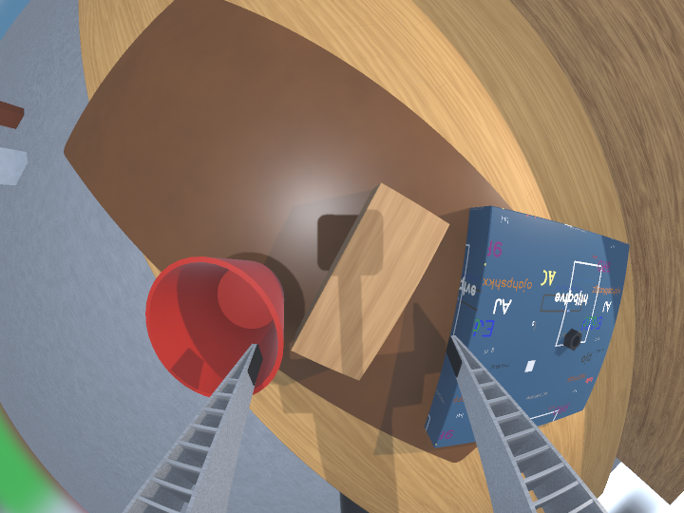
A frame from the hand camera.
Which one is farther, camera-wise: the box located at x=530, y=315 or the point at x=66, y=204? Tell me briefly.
The point at x=66, y=204 is the farther one.
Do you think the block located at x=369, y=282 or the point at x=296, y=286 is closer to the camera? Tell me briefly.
Pretty sure it's the block located at x=369, y=282.
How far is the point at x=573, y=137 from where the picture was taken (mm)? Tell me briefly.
Estimated at 216 millimetres.
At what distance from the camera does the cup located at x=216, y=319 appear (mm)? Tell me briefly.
I'd say 202 millimetres.
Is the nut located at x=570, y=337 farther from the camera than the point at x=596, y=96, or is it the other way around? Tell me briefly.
The farther one is the point at x=596, y=96.
